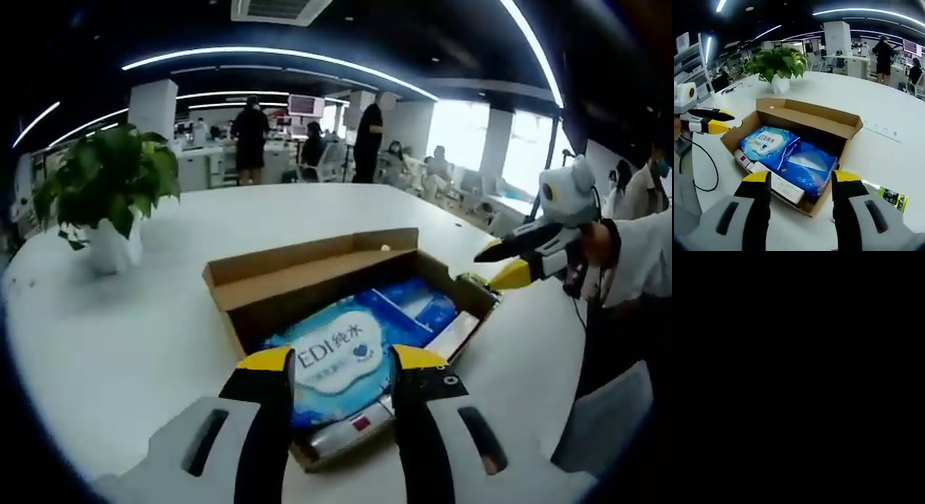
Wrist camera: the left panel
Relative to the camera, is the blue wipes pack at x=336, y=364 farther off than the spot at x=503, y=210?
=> no
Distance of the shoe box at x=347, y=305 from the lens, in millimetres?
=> 254 millimetres
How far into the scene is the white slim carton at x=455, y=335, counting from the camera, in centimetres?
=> 21.8 centimetres
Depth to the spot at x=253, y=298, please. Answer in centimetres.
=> 20.6 centimetres
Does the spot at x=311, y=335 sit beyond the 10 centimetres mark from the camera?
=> yes
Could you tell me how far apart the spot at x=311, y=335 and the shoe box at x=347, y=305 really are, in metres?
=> 0.056 metres
